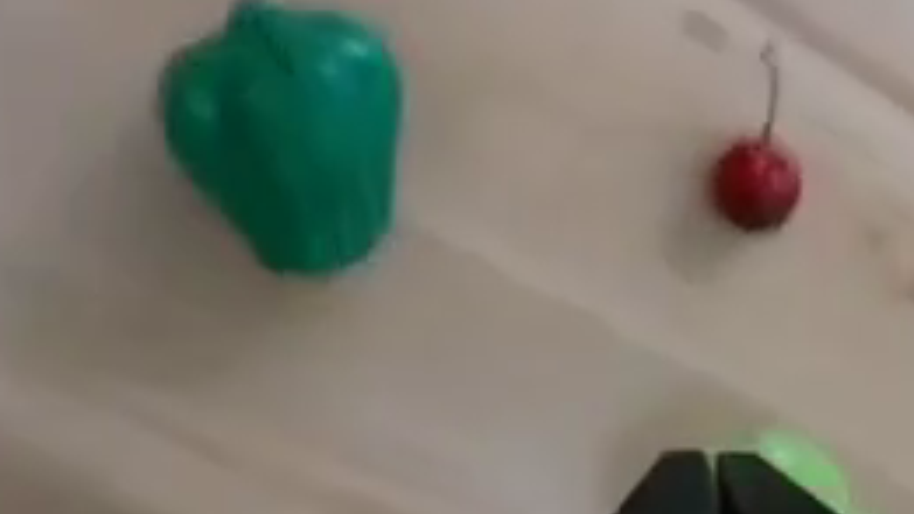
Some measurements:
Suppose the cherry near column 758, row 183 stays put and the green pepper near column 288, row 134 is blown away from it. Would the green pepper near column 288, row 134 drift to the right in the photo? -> No.
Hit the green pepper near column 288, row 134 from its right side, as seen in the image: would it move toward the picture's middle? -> No.
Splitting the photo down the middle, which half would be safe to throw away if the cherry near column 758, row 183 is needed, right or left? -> Left.
